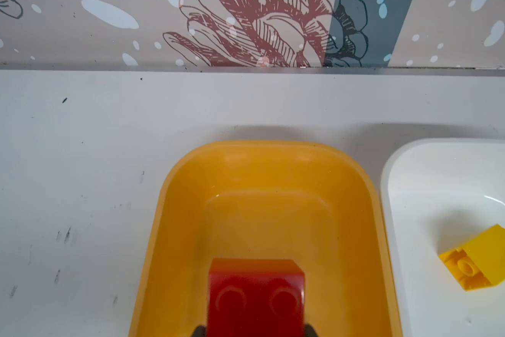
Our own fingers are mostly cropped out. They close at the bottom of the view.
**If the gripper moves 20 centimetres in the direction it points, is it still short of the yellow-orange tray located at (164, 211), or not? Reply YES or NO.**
NO.

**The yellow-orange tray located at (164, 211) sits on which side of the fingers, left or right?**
Left.

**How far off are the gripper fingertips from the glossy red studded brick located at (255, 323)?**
Around 22 millimetres.

